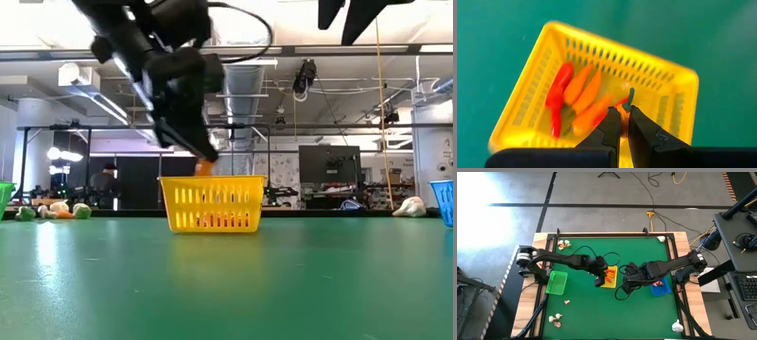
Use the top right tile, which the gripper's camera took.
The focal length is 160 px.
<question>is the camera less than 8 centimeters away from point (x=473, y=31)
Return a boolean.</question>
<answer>False</answer>
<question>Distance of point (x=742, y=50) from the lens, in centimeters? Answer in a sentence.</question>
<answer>The estimated depth of point (x=742, y=50) from the camera is 25 centimeters.</answer>
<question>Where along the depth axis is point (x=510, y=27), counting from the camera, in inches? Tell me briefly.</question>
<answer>The distance between the lens and point (x=510, y=27) is 8 inches.</answer>
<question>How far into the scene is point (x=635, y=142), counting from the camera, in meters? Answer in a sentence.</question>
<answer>From the viewpoint of this photo, point (x=635, y=142) is 0.08 meters away.</answer>
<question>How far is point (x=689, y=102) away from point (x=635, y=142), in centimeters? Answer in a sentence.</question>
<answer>A straight line from point (x=689, y=102) to point (x=635, y=142) would be 9 centimeters long.</answer>
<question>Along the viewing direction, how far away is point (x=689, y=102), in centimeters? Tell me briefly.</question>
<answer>The camera is separated from point (x=689, y=102) by 15 centimeters.</answer>
